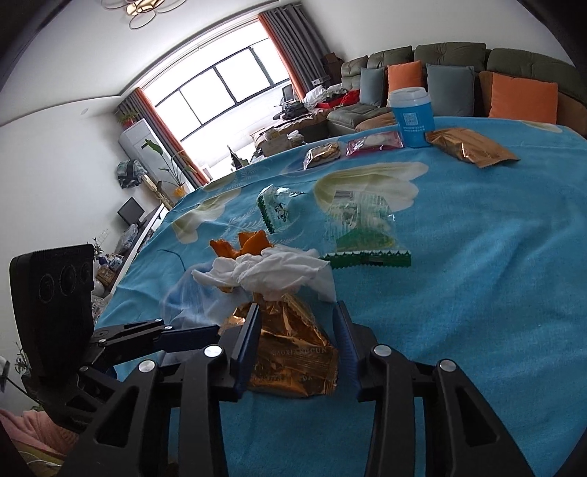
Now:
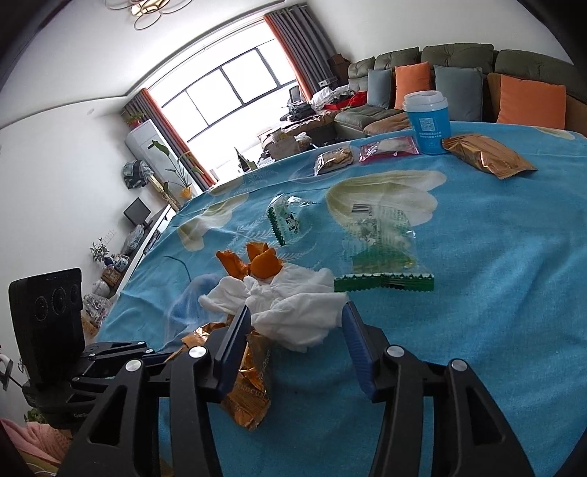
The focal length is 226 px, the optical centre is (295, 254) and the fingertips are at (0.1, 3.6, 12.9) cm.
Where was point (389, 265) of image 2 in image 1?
[369, 245]
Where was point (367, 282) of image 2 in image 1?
[348, 260]
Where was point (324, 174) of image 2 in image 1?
[313, 168]
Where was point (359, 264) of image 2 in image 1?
[342, 246]
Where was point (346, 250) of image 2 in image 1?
[328, 230]
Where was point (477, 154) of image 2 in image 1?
[459, 146]
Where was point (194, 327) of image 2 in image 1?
[189, 311]
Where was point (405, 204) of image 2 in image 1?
[387, 192]
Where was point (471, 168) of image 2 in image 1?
[452, 159]
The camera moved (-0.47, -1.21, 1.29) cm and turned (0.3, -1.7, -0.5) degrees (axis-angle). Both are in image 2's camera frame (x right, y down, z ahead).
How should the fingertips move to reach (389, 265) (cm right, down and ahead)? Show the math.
Match in image 1: (369, 245)
Lens distortion: too large to triangulate
Estimated depth ≈ 13.3 cm
Right of the camera ≈ 5.8 cm
Down from the camera ≈ 0.7 cm
Offset = (right, down, depth) − fingertips = (5.8, 0.7, 13.3) − (0.1, 3.6, 12.9) = (5.7, -2.9, 0.4) cm
Between the fingers? no
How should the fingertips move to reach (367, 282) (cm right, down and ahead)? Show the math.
Match in image 1: (348, 260)
Lens distortion: too large to triangulate
Estimated depth ≈ 13.0 cm
Right of the camera ≈ 4.3 cm
Down from the camera ≈ 1.7 cm
Offset = (right, down, depth) − fingertips = (4.3, 1.7, 13.0) − (0.1, 3.6, 12.9) = (4.2, -1.9, 0.1) cm
Between the fingers? no
